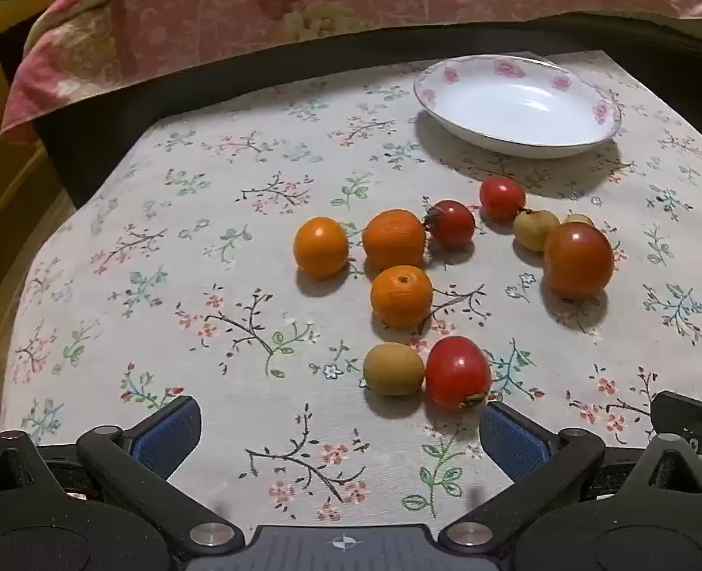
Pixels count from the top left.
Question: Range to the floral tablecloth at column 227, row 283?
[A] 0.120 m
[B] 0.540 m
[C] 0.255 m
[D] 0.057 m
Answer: C

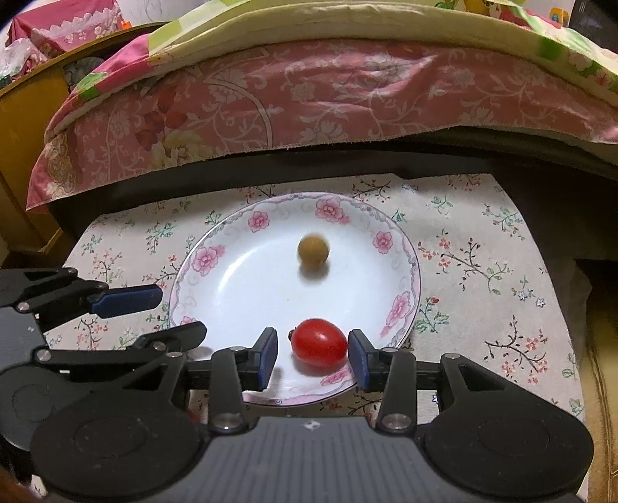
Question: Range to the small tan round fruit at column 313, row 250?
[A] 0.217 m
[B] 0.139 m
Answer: A

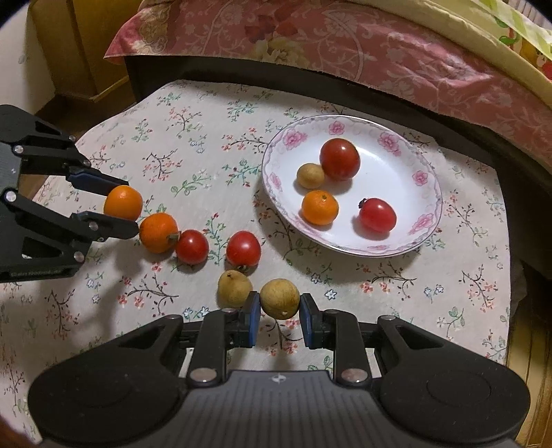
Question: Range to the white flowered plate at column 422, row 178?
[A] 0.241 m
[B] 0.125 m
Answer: A

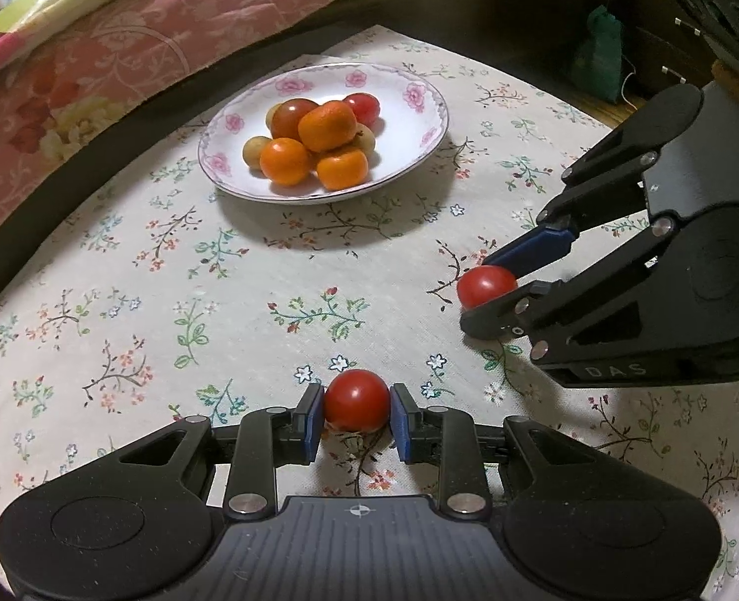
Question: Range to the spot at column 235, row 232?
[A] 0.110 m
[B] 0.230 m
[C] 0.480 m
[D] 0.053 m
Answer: B

